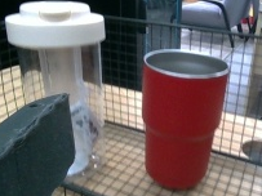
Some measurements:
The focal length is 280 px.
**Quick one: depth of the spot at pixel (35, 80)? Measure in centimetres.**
26.8 cm from the camera.

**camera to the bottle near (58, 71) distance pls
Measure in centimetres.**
That's 26.0 cm.

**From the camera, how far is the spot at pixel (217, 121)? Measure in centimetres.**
26.4 cm.

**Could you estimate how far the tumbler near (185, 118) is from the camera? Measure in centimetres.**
Roughly 24.9 cm.

